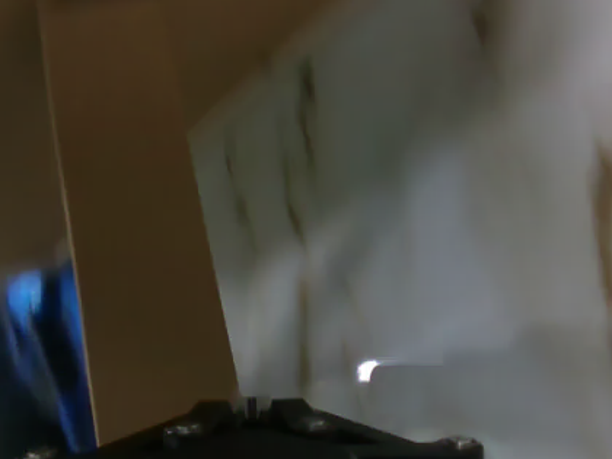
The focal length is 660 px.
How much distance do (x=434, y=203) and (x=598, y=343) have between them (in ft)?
0.294

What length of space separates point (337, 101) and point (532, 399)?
0.549 ft

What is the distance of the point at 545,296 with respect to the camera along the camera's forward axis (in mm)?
293

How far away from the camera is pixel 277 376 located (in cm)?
34.9

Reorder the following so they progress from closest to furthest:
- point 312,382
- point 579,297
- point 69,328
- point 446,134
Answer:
point 579,297, point 446,134, point 312,382, point 69,328

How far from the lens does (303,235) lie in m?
0.345

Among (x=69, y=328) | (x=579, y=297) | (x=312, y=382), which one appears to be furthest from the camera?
(x=69, y=328)

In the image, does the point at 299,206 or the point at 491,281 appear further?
the point at 299,206

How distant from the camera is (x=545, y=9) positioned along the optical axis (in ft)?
0.967

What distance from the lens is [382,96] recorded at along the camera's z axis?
1.074ft

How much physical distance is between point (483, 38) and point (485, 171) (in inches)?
2.38

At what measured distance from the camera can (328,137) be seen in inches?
13.38

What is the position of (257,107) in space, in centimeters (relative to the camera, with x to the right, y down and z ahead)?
(-2.7, -6.7, 35.7)

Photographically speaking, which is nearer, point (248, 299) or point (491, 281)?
point (491, 281)

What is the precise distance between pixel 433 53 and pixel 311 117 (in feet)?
0.224

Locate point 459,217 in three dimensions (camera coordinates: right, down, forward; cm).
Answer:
(7.0, -0.5, 30.8)

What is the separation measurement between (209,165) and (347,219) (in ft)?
0.299

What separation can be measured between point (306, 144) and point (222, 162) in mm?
53

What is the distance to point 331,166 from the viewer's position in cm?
33.9

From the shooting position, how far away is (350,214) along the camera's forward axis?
0.332 m

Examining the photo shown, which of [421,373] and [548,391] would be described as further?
[421,373]

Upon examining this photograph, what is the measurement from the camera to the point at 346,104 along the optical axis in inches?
13.23

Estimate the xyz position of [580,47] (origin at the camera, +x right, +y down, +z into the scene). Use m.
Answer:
(0.116, -0.077, 0.289)
